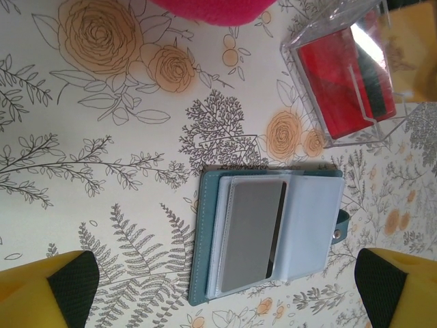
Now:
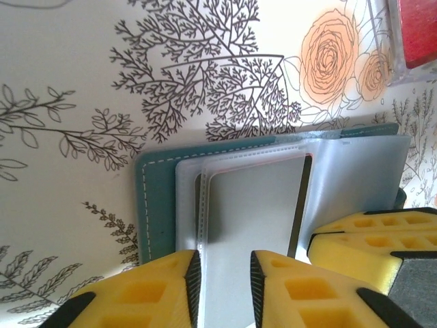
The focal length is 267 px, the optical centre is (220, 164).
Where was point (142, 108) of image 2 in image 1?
[189, 161]
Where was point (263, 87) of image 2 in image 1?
[246, 150]
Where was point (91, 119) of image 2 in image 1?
[168, 165]
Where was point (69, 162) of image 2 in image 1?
[157, 183]
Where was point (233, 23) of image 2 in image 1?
[231, 122]
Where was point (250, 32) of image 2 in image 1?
[239, 125]
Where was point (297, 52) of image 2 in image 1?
[264, 132]
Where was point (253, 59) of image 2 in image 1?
[241, 137]
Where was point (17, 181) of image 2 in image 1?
[138, 190]
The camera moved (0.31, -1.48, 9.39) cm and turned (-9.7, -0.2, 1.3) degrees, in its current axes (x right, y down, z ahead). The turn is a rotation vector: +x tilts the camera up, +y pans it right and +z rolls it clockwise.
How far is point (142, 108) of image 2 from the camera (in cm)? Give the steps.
Match in image 1: (189, 161)
Lens distortion: small
Without the rotation = (189, 161) rotated by (9.7, 0.2, -1.3) degrees = (189, 116)
Shift in x = 189 - 142 = 47 px
Pixels from centre = 189 - 220 = -31 px
Depth = (focal length * move right - pixels from centre * move ahead) / shift = (267 * 0.31 - (-31) * 9.39) / 47 = (82.77 - (-291.09)) / 47 = 373.86 / 47 = 8.0 cm
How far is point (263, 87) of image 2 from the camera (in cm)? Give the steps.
Match in image 1: (246, 150)
Lens distortion: small
Without the rotation = (246, 150) rotated by (9.7, 0.2, -1.3) degrees = (247, 103)
Shift in x = 247 - 263 = -16 px
Pixels from centre = 247 - 220 = 27 px
Depth = (focal length * move right - pixels from centre * move ahead) / shift = (267 * 0.31 - 27 * 9.39) / (-16) = (82.77 - 253.53) / (-16) = -170.76 / (-16) = 10.7 cm
